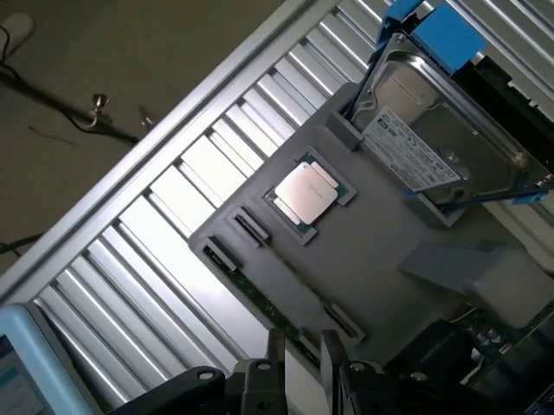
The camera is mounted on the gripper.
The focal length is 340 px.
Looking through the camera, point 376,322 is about 11.4 inches away.
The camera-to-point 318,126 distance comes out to 11.8 inches.
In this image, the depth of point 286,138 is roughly 12.0 inches.
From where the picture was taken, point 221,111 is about 12.2 inches away.
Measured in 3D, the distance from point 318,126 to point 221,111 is 3.5 inches.
